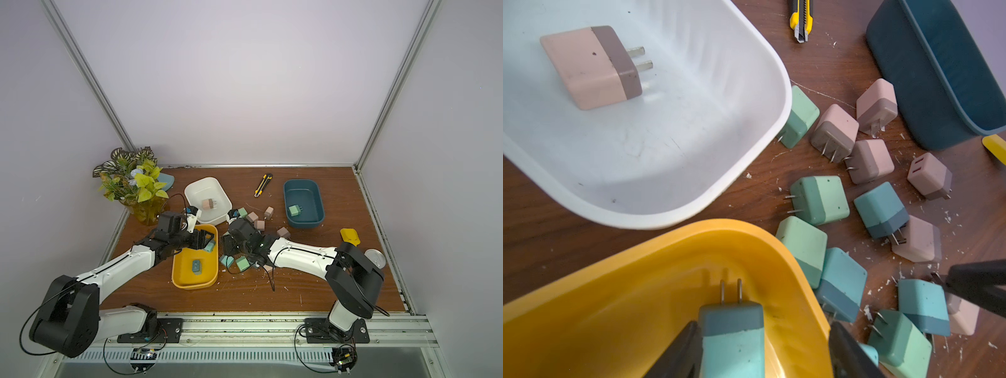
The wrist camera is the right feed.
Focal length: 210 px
Estimate the left/right move needed to align the gripper with the teal-blue cube plug at <732, 340>. Use centimeters.
Answer: left by 1.8 cm
From the gripper's perspective, how far above or below its aim is the teal-blue cube plug at <732, 340>?
(A) down by 3.8 cm (B) up by 3.8 cm
Answer: (A)
How far forward, along the gripper's axis, is the teal-blue cube plug at <732, 340> from the tips of the jaws?
(A) 3.5 cm (B) 1.8 cm
Answer: (B)
